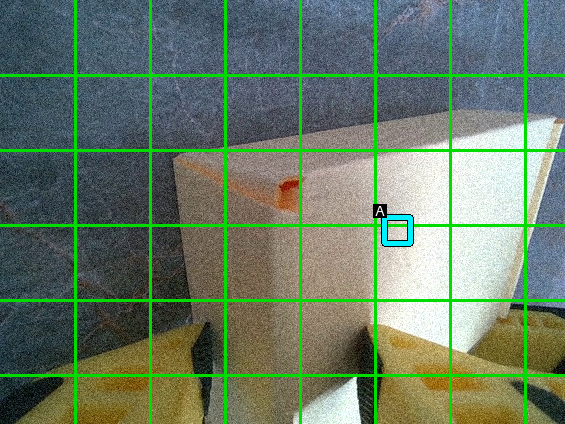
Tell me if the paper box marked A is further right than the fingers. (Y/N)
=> Y
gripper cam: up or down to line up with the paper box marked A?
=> The answer is up.
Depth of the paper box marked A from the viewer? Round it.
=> 3 inches or so.
